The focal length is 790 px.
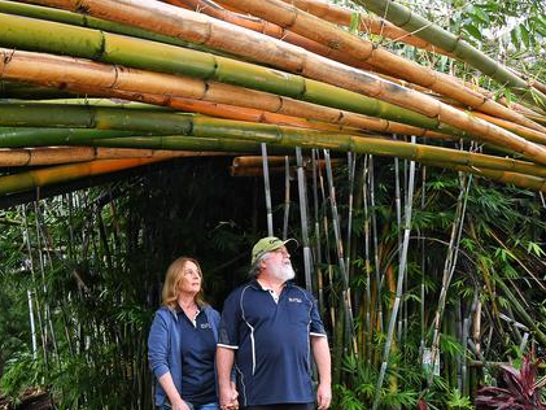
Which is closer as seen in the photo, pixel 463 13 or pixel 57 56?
pixel 57 56

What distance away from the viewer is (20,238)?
4542 millimetres

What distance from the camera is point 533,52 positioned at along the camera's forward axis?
3.94m

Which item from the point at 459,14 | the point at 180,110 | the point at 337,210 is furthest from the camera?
the point at 337,210

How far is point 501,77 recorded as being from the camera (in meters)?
2.98

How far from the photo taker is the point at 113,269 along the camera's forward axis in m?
3.93

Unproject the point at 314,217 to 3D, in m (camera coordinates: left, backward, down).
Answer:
(-0.17, -3.35, 0.05)

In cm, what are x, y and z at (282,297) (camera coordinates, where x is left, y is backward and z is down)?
(-3, -268, 31)

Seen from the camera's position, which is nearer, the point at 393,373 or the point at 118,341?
the point at 393,373

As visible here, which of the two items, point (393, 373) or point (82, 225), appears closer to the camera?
point (393, 373)

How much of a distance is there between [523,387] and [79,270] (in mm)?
2179

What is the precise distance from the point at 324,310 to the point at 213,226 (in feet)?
3.00

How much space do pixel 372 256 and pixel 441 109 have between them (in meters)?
1.07

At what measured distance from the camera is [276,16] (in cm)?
212

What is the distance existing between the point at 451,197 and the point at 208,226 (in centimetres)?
124

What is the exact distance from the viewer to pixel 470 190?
3.69m

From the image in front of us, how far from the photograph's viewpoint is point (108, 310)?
3886 millimetres

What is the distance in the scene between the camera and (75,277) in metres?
3.95

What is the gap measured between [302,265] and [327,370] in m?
1.11

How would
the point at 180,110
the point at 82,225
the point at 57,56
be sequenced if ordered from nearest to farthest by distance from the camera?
the point at 57,56, the point at 180,110, the point at 82,225

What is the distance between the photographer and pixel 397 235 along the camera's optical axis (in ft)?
11.3

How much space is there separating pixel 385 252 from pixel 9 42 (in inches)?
90.6

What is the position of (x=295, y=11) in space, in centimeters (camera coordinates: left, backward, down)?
(-6, -216, -53)
